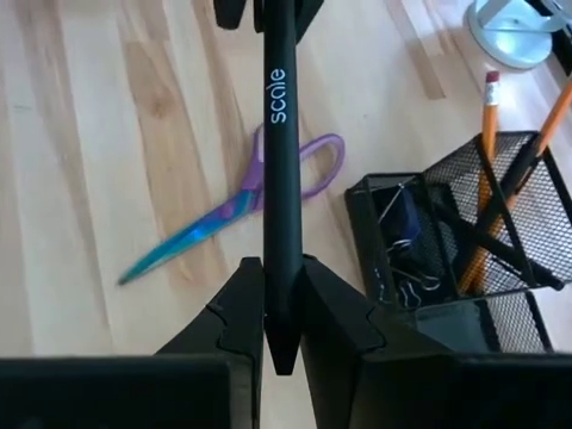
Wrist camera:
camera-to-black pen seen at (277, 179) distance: 4.0 inches
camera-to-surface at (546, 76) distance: 18.4 inches
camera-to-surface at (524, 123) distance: 17.0 inches
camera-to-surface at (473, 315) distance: 13.2 inches
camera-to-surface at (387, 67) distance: 15.7 inches
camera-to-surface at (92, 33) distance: 12.2 inches
